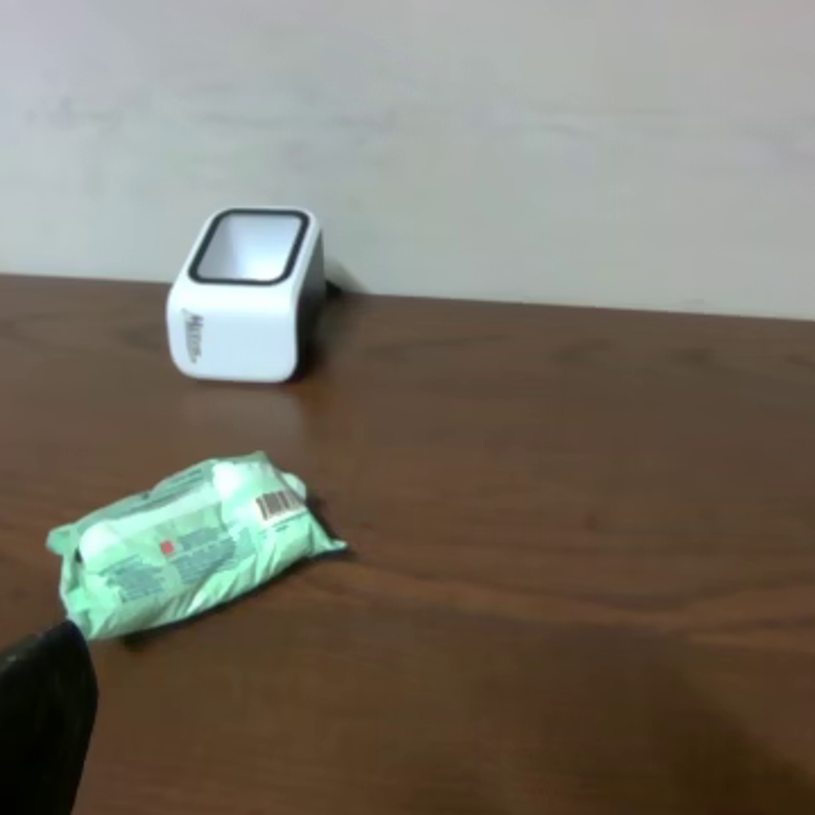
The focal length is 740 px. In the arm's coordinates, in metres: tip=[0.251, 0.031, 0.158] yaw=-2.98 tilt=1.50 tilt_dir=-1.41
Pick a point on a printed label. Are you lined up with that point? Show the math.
Printed label: pixel (272, 510)
Going straight down, the gripper lands: below the image
Offset right in the image ~ -0.080 m
Offset up in the image ~ 0.201 m
Image right, in the arm's axes = (cos(yaw), sin(yaw)) = (cos(-2.98), sin(-2.98)) = (-0.987, -0.161)
Image up, in the arm's axes = (-sin(yaw), cos(yaw)) = (0.161, -0.987)
Move = offset right * image right + offset up * image up = -0.080 * (-0.987, -0.161) + 0.201 * (0.161, -0.987) = (0.111, -0.186) m
Target = tip + move = (0.251, 0.031) + (0.111, -0.186) = (0.362, -0.155) m
Distance to move = sqrt(0.111**2 + (-0.186)**2) = 0.217 m
Lined up (within 0.02 m)? 0.217 >= 0.02, so no
